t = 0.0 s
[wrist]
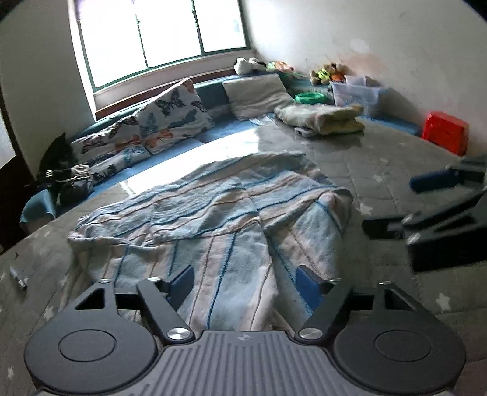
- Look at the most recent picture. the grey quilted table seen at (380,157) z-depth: 35.3 cm
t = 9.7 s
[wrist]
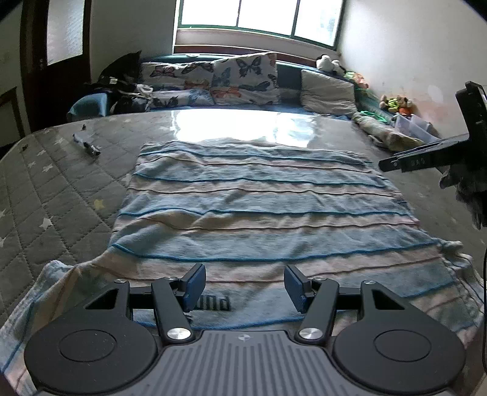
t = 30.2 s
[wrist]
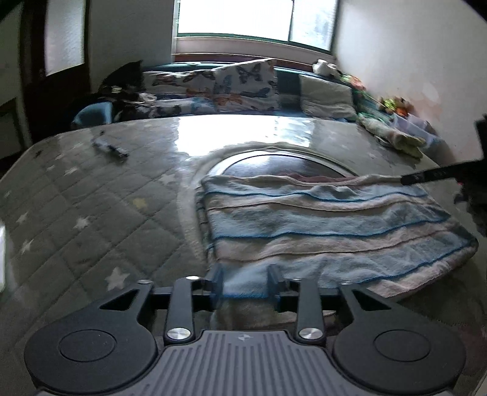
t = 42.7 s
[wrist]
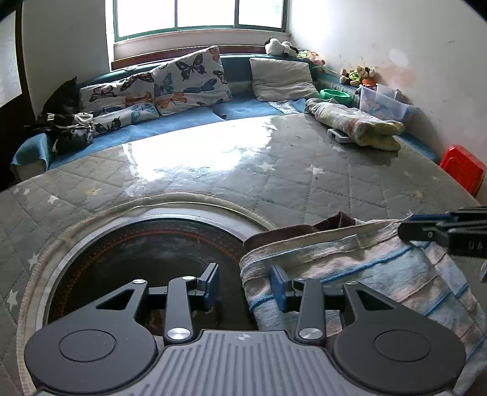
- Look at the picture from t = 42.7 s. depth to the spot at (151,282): 18.5 cm
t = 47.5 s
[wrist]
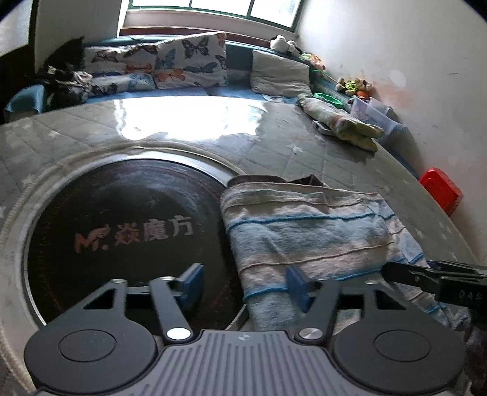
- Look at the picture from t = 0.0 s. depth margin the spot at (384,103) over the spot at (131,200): 102.8 cm
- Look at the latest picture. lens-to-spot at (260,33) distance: 203.3 cm
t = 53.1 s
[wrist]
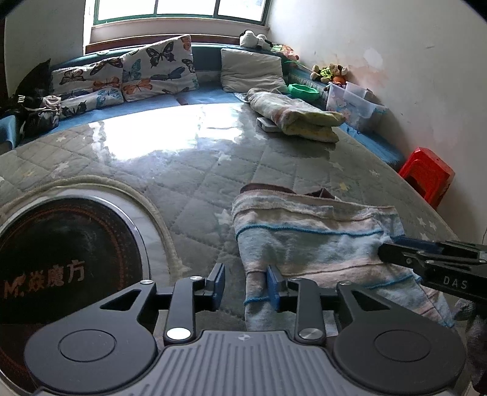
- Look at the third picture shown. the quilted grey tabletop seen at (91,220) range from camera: 22.4 cm
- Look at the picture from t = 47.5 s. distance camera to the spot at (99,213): 18.7 cm
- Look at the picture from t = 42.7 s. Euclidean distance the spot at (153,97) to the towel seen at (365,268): 169.2 cm
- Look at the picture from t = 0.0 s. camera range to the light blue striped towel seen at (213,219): 25.8 cm
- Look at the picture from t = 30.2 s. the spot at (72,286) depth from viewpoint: 15.8 cm
